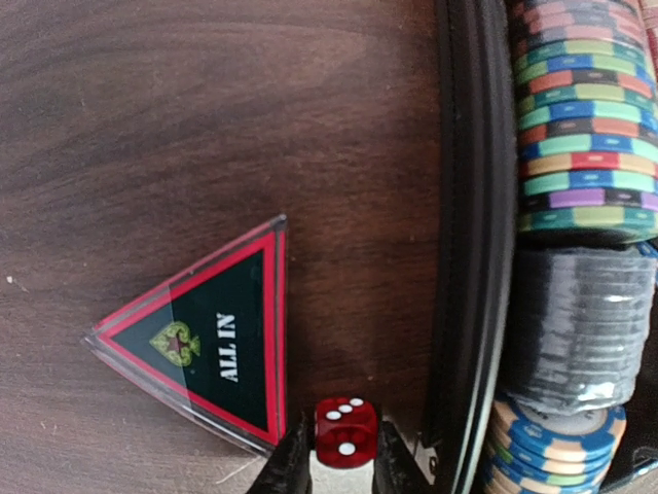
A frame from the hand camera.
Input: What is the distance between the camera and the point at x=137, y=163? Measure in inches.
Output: That's 3.3in.
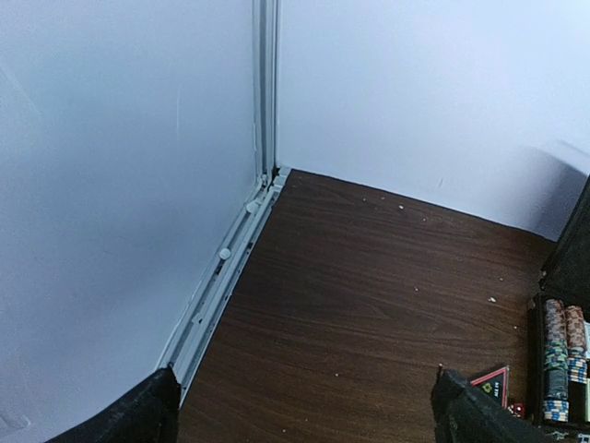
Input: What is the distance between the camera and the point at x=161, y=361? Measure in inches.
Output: That's 13.8in.
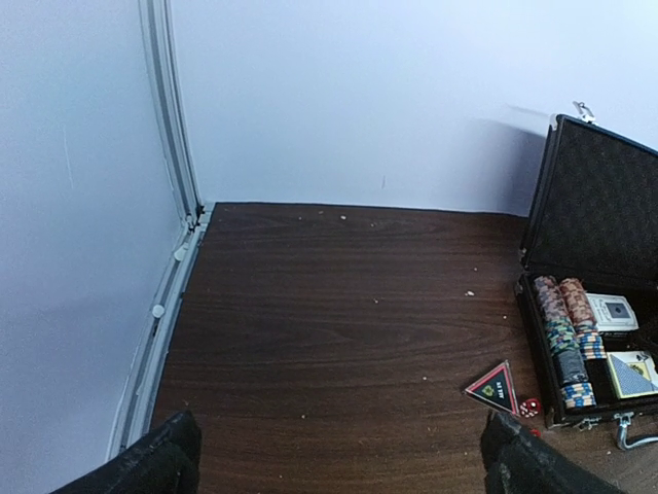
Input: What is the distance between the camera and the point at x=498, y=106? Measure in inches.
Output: That's 17.3in.
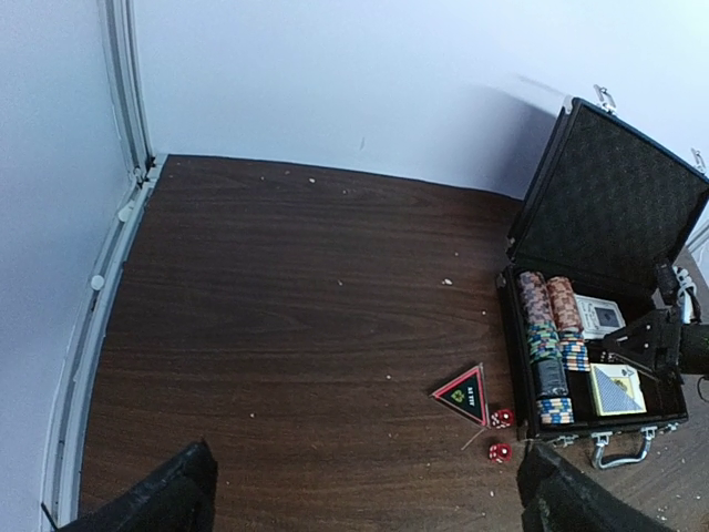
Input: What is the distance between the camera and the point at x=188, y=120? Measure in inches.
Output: That's 16.6in.
